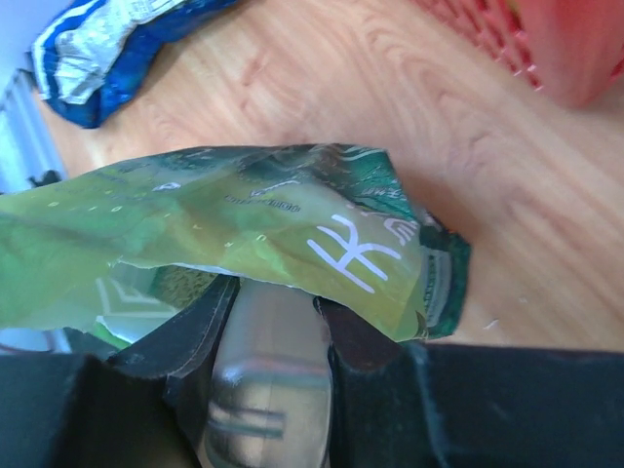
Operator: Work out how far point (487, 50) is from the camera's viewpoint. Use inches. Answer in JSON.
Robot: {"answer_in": 10.1}
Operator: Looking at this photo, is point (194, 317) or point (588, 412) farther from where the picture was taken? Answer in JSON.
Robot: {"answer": "point (194, 317)"}
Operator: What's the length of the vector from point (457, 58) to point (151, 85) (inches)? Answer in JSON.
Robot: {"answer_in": 12.7}
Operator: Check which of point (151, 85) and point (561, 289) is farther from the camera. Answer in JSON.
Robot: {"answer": "point (151, 85)"}
